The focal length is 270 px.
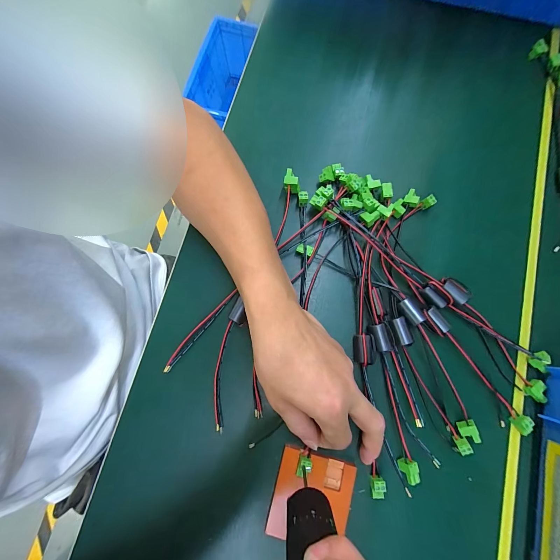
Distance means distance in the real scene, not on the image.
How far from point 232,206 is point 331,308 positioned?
151mm

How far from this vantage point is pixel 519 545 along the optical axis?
25.9 cm

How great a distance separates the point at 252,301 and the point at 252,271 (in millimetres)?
26

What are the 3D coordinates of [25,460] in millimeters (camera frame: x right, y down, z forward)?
(-260, 184, 274)

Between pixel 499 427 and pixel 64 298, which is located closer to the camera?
pixel 64 298

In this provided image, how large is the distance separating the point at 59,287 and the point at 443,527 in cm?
40.6

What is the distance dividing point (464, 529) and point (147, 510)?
0.995 ft

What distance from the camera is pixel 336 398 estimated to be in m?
0.210

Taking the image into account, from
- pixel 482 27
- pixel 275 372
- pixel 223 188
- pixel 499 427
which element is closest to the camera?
pixel 275 372

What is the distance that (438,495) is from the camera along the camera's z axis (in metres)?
0.262

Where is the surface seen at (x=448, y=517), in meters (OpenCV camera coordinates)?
(0.161, 0.227, 0.257)

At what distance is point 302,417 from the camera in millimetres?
236

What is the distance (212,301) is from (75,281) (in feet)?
0.418

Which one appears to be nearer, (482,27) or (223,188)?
(223,188)

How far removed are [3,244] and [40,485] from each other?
11.59 inches

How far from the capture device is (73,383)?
10.90 inches

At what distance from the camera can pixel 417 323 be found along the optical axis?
275 millimetres

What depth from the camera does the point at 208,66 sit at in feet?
3.506

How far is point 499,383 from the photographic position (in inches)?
11.00

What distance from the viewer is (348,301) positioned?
0.302 meters

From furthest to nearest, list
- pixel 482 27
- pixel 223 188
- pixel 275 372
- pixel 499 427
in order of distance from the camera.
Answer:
pixel 482 27 → pixel 499 427 → pixel 223 188 → pixel 275 372

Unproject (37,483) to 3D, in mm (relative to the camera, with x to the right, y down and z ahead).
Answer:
(-264, 221, 292)
